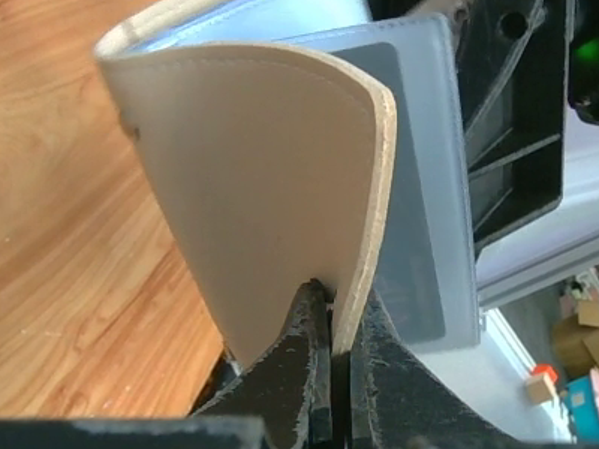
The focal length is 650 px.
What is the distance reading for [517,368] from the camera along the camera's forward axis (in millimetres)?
872

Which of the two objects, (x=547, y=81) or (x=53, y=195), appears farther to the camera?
(x=53, y=195)

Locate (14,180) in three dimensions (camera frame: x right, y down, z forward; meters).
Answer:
(-0.151, -0.024, 0.357)

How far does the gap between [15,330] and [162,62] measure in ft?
0.741

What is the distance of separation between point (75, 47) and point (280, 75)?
0.365m

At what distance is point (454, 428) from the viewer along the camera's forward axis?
0.073 meters

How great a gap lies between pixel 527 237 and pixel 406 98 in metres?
0.660

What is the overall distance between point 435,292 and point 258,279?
4.7 centimetres

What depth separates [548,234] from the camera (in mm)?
745

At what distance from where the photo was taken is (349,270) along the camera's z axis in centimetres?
12.2

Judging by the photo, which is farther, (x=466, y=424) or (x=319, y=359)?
(x=319, y=359)

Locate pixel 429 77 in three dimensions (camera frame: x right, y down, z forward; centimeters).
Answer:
(2.9, -3.3, 14.2)

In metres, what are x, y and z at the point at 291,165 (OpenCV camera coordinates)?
(-0.001, -0.012, 0.132)

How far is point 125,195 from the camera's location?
1.381 ft

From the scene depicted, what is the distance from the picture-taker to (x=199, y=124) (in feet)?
0.465

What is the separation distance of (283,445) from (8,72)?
38.1cm

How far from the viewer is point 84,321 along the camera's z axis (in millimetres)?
353

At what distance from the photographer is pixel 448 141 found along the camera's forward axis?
14.9 centimetres

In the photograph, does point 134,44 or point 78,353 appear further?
point 78,353

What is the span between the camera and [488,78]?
0.582ft

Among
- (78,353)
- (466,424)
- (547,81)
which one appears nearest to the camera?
(466,424)

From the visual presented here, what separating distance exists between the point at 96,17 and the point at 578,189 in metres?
0.373

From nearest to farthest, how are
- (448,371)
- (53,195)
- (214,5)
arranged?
(214,5) < (53,195) < (448,371)
